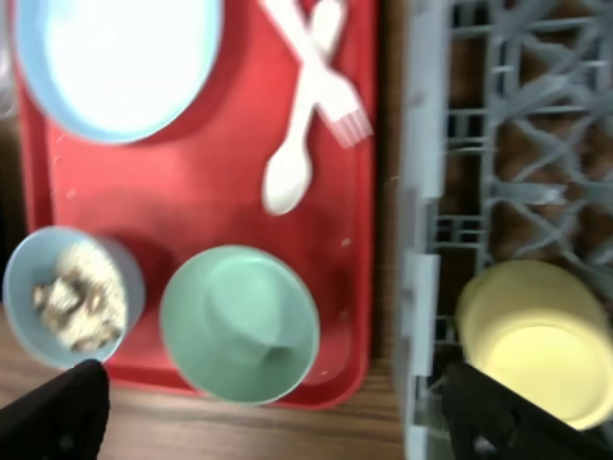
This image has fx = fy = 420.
What left/right and up/down correction puts the pale blue round plate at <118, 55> dead ahead of the jaws?
Left: 13.2 cm and up: 6.0 cm.
What's the distance from the claw tips to the pale blue bowl at <32, 262>?
32.9 cm.
Would a 50 cm advance of the TCP along its approach vector fall short of the red serving tray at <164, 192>? True or false?
False.
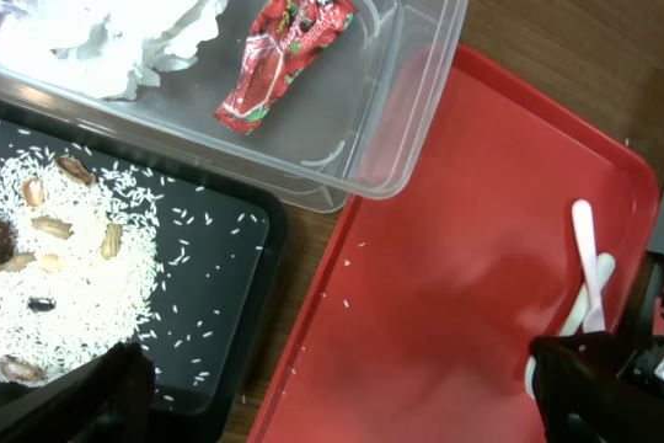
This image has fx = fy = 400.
What left/right and up/down correction puts the red wrapper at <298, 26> dead ahead of the jaws?
Left: 3.3 cm and up: 7.3 cm.
What's the distance from the claw tips to the red serving tray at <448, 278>?
26.8 cm.
Would a 40 cm advance of the TCP along its approach vector fall short of the red wrapper? True or false?
False.
